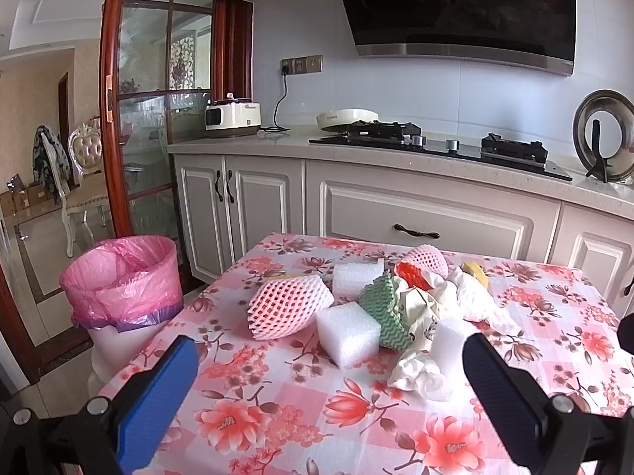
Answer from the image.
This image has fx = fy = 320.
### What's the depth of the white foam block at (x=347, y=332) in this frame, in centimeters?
37.7 centimeters.

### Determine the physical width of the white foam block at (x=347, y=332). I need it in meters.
Maybe 0.078 meters.

